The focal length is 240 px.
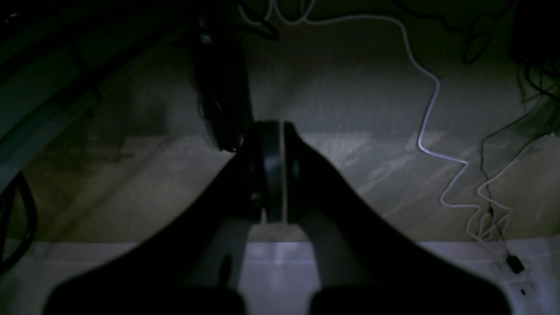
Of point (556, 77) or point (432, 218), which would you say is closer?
point (556, 77)

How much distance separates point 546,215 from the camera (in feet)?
3.39

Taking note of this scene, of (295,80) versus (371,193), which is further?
(371,193)

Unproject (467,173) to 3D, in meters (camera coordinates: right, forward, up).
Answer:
(0.668, 0.851, -0.057)

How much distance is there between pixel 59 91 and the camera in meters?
0.14

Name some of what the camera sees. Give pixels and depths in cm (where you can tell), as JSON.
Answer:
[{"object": "white cable", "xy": [428, 113]}, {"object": "dim floor", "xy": [350, 109], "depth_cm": 66.4}]

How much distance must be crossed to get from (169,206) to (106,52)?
0.88 m

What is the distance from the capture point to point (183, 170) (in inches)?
33.02

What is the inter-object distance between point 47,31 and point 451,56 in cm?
73.3

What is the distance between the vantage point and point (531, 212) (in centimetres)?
101.7

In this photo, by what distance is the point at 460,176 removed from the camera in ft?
2.82

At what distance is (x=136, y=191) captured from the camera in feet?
2.96

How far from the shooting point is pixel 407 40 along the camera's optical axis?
55.3 centimetres

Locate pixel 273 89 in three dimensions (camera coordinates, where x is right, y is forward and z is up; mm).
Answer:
(-19, 621, 176)

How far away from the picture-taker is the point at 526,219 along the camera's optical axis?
1048 mm

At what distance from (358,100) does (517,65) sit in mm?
408

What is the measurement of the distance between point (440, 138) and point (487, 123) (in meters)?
0.14

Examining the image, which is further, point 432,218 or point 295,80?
point 432,218
